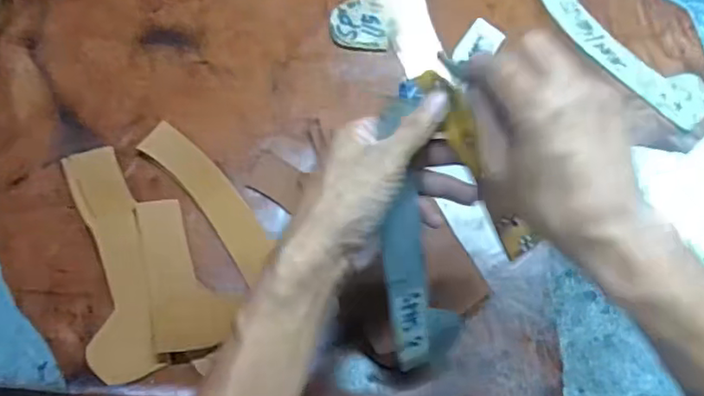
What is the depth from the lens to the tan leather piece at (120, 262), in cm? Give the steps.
Edges: (90, 151), (126, 385)
Real span parallel to the image plane ≈ 19.1 cm
Span in pixels = sqrt((126 - 90)^2 + (385 - 151)^2) = 237 px
Focal length ≈ 610 px
Distance from the camera = focal length * real span / span in pixels = 610 * 19.1 / 237 = 49.2 cm
